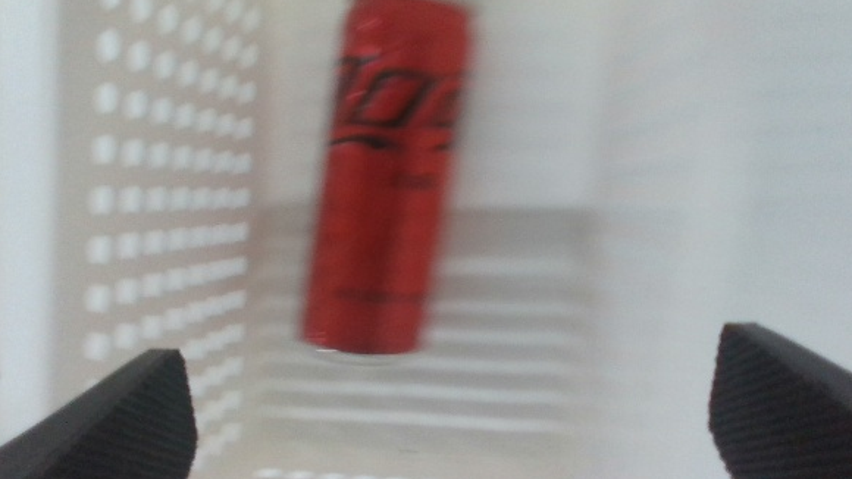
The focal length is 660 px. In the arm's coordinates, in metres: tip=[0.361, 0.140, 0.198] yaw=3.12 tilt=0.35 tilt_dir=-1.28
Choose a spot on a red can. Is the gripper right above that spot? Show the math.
Red can: at (387, 172)
Going straight down, the gripper lands at: (483, 263)
Error right in the picture ≈ -0.032 m
Error up in the picture ≈ 0.043 m
Picture right, in the arm's axes = (cos(yaw), sin(yaw)) = (cos(3.12), sin(3.12)) = (-1.000, 0.022)
Picture up, in the arm's axes = (-sin(yaw), cos(yaw)) = (-0.022, -1.000)
Move = error right · picture right + error up · picture up = -0.032 · (-1.000, 0.022) + 0.043 · (-0.022, -1.000) = (0.031, -0.044) m
Goal = tip + move = (0.361, 0.140) + (0.031, -0.044) = (0.392, 0.096) m
Length of the move = √(0.031² + (-0.044)²) = 0.054 m
Lined up (within 0.02 m)? 0.054 ≥ 0.02, so no
